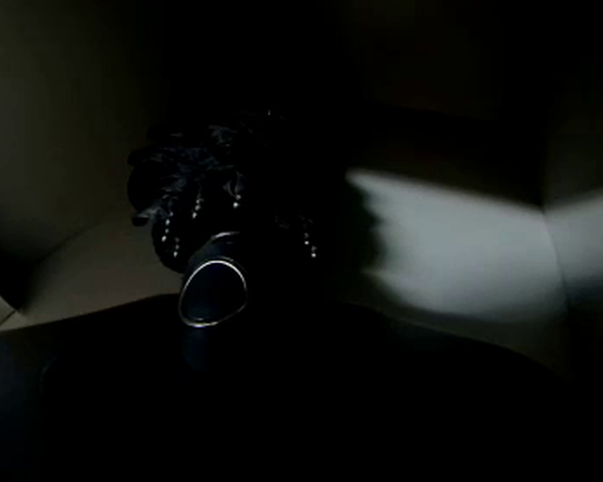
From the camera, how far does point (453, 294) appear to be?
14.4 cm

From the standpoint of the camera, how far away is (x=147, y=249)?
0.477 feet

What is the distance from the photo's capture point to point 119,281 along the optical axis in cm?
12.9

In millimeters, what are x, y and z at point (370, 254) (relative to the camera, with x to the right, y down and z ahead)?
(41, 9, 164)

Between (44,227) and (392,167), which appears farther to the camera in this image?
(392,167)

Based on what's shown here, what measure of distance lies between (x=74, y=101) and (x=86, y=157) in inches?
1.48

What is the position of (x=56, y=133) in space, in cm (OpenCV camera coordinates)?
(-14.1, -5.4, 10.3)

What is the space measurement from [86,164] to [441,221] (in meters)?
0.24

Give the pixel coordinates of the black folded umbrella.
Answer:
(199,218)

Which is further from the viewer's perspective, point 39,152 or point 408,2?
point 408,2

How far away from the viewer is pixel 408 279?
152 mm

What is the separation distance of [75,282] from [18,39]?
5.60 inches

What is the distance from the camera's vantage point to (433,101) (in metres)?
0.28

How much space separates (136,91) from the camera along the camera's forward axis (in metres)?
0.14

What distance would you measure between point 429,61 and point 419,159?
0.13m

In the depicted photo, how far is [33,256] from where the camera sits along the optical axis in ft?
0.38

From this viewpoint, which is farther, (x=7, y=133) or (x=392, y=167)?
(x=392, y=167)

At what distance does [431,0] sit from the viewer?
200 millimetres
